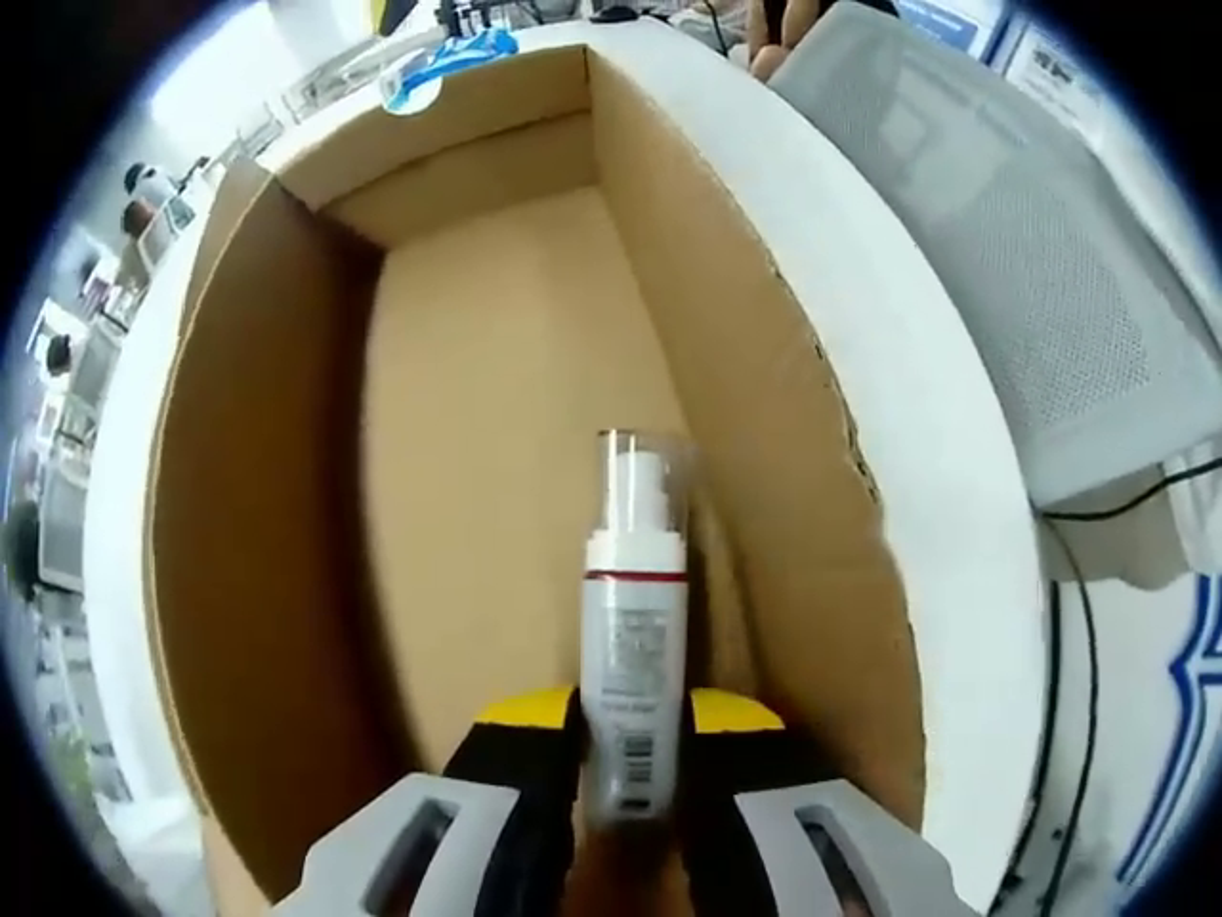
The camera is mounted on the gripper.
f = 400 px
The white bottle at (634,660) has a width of 3 centimeters.
